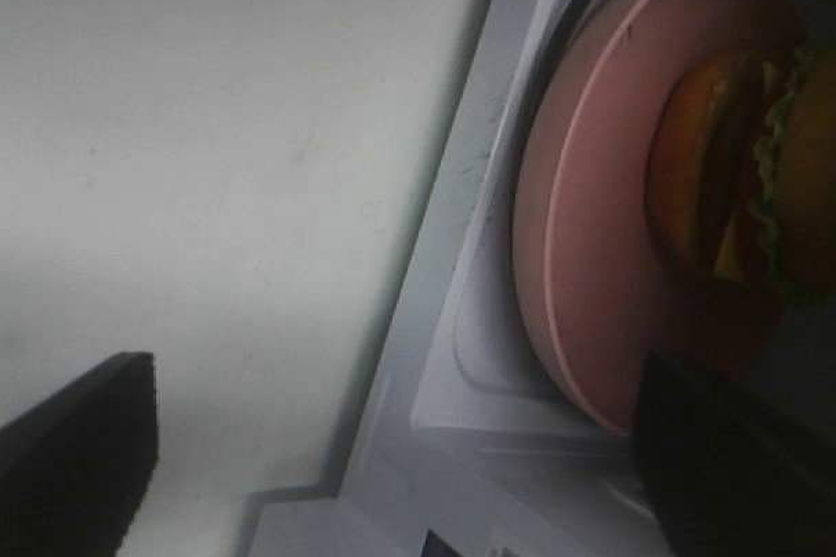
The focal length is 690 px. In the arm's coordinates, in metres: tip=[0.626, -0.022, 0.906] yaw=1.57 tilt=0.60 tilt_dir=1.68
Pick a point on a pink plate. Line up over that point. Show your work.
Pink plate: pixel (582, 165)
Spot straight below the gripper: (140, 200)
Gap right in the image ≈ 0.185 m
Gap up in the image ≈ -0.002 m
Image right, in the arm's axes = (cos(yaw), sin(yaw)) = (cos(1.57), sin(1.57)) = (0.001, 1.000)
Image up, in the arm's axes = (-sin(yaw), cos(yaw)) = (-1.000, 0.001)
Move = gap right * image right + gap up * image up = 0.185 * (0.001, 1.000) + (-0.002) * (-1.000, 0.001) = (0.002, 0.185) m
Goal = tip + move = (0.626, -0.022) + (0.002, 0.185) = (0.628, 0.163) m
Length of the move = sqrt(0.002^2 + 0.185^2) = 0.185 m
Lined up before the move (within 0.02 m)? 0.185 >= 0.02, so no
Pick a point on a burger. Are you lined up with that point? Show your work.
Burger: pixel (742, 176)
Spot straight below the gripper: (140, 200)
Gap right in the image ≈ 0.232 m
Gap up in the image ≈ -0.003 m
Image right, in the arm's axes = (cos(yaw), sin(yaw)) = (cos(1.57), sin(1.57)) = (0.001, 1.000)
Image up, in the arm's axes = (-sin(yaw), cos(yaw)) = (-1.000, 0.001)
Move = gap right * image right + gap up * image up = 0.232 * (0.001, 1.000) + (-0.003) * (-1.000, 0.001) = (0.003, 0.232) m
Goal = tip + move = (0.626, -0.022) + (0.003, 0.232) = (0.629, 0.210) m
Length of the move = sqrt(0.003^2 + 0.232^2) = 0.232 m
Lined up (within 0.02 m)? 0.232 >= 0.02, so no
